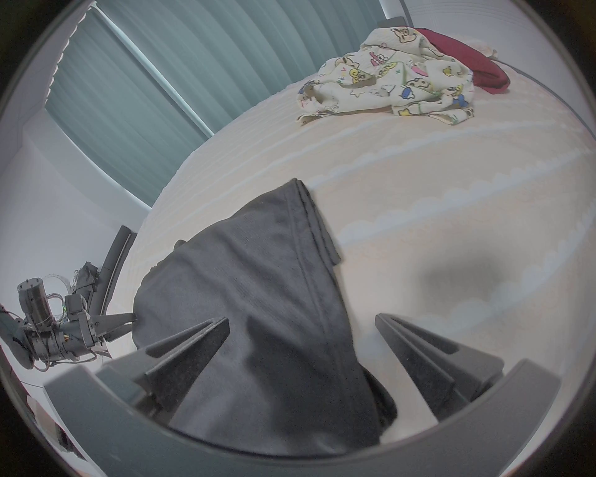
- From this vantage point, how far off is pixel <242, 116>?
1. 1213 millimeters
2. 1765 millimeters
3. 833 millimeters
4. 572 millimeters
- 3
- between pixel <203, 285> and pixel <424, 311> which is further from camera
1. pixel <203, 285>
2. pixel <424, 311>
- 1
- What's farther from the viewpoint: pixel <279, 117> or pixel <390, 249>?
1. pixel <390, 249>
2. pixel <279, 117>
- 2
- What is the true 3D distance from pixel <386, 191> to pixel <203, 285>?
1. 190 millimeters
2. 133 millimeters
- 1
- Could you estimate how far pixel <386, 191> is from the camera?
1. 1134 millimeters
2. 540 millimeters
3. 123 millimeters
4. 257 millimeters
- 3
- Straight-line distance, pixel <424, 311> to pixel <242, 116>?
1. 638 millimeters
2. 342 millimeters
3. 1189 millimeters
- 3
